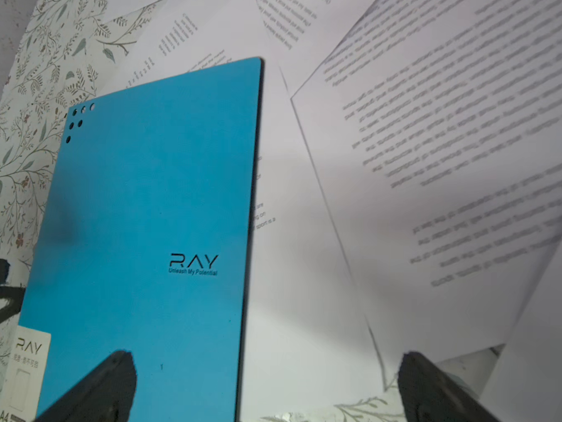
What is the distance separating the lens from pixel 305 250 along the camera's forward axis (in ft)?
0.56

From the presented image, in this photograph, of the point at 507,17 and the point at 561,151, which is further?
the point at 507,17

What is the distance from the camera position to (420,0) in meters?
0.17

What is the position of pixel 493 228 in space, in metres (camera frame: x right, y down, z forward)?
(0.100, 0.008, 0.136)

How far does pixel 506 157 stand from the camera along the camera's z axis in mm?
139

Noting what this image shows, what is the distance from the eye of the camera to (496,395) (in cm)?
12.3

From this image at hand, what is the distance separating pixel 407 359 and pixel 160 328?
0.16m

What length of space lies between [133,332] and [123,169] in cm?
13.0

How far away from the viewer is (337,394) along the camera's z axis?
0.486 feet

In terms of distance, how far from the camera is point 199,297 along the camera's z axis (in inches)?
7.34

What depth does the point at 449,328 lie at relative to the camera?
0.441 feet

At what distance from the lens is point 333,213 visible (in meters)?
0.17

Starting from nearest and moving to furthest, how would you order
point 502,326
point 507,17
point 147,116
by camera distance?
point 502,326 < point 507,17 < point 147,116

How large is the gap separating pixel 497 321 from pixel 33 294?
13.82 inches

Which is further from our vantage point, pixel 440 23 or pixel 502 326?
pixel 440 23

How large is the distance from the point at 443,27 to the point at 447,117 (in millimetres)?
53

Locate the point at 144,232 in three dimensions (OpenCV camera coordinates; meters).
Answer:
(-0.109, 0.016, 0.216)

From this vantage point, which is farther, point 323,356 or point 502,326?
point 323,356

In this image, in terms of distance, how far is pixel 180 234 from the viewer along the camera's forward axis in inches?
8.00

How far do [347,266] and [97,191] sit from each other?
23.1cm

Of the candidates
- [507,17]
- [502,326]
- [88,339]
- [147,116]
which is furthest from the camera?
[147,116]

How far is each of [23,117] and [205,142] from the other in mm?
379

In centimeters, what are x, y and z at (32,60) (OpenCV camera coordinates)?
(-39.9, -22.6, 42.4)
